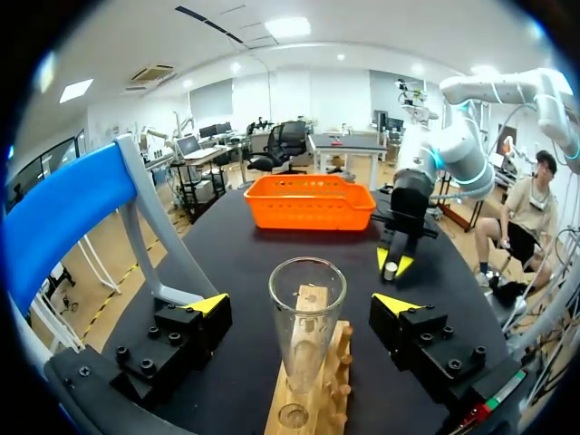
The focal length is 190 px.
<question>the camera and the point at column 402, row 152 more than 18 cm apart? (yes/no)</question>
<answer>yes</answer>
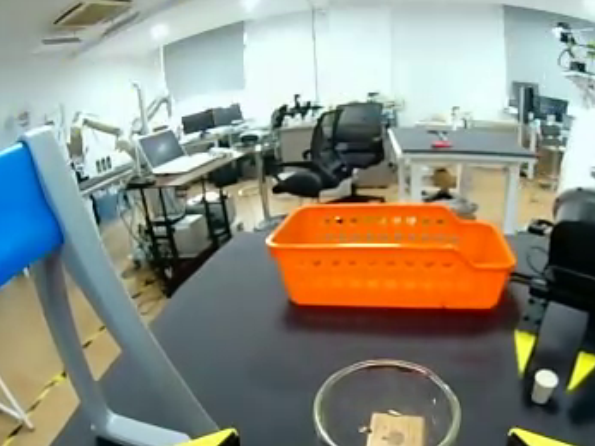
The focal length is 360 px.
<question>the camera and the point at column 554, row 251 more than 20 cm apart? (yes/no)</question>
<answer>yes</answer>
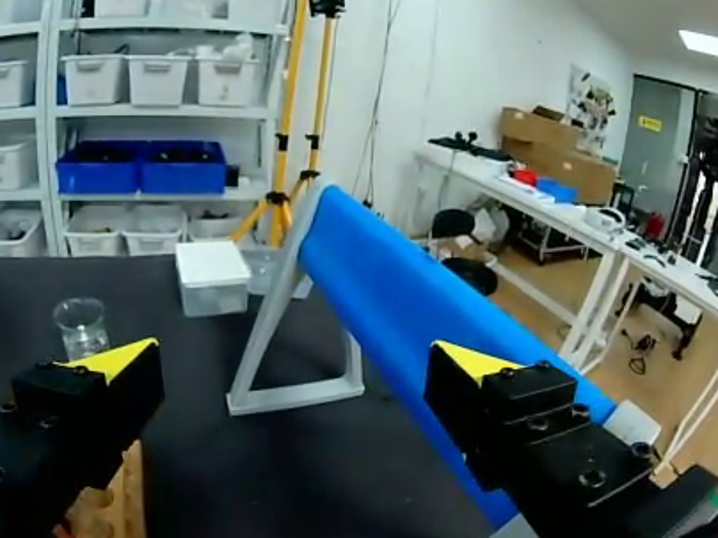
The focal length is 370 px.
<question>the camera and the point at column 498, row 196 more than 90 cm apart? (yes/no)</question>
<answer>yes</answer>
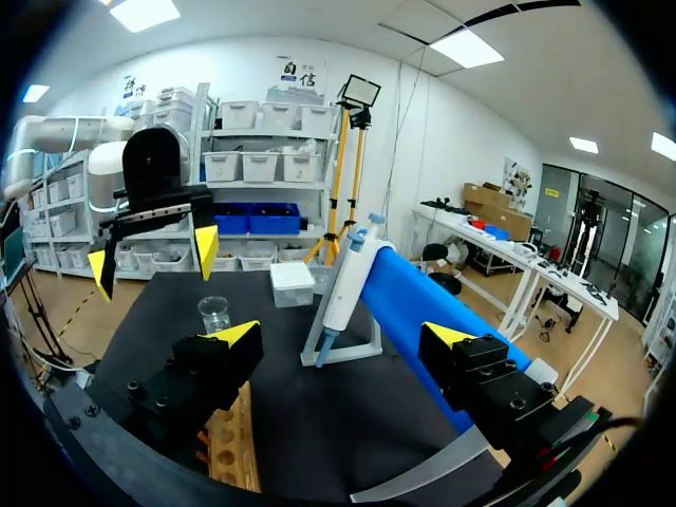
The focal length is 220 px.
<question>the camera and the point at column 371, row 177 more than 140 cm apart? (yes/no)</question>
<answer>yes</answer>
